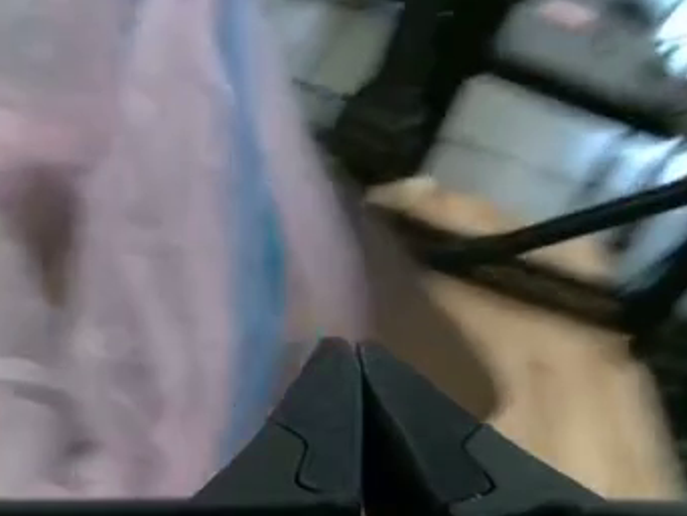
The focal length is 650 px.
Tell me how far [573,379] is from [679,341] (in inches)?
6.77

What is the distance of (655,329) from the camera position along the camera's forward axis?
75.9cm

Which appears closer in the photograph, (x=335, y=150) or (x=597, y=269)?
(x=335, y=150)

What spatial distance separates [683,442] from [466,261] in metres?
0.387

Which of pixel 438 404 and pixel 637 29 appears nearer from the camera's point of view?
pixel 438 404

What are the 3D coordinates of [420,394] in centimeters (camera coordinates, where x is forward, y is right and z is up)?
(8.4, 1.0, -1.7)

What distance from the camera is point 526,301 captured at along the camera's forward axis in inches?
30.03

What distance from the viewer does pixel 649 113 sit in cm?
96.8

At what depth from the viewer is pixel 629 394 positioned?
69.9 cm

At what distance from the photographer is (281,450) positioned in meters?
0.067

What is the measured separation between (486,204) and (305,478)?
86.0 cm

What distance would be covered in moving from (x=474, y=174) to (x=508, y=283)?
6.262 feet

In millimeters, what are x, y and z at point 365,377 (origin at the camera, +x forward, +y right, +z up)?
(90, 3, -16)

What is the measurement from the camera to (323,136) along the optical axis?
667mm

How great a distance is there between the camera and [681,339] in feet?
2.523

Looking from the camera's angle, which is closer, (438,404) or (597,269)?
(438,404)

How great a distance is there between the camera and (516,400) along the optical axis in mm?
639
